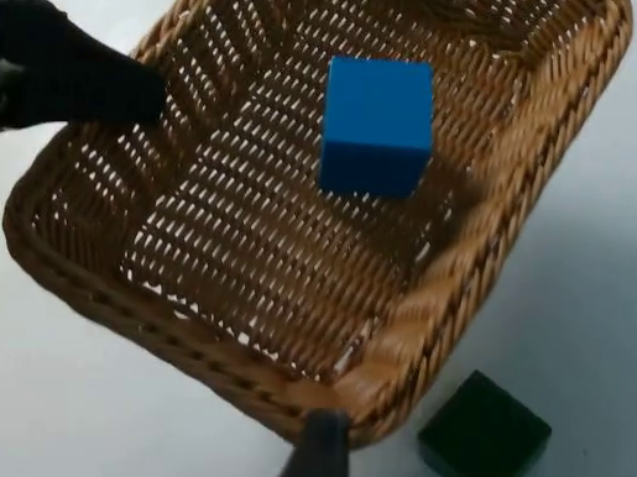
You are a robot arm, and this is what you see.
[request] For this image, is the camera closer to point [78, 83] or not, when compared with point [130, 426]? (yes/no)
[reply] yes
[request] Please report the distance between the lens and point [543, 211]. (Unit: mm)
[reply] 499 mm
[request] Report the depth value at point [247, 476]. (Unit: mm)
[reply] 438 mm
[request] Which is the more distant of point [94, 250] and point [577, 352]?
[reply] point [577, 352]
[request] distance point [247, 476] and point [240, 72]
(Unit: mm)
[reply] 229 mm
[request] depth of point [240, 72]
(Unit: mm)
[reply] 383 mm
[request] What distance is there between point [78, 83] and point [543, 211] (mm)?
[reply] 316 mm
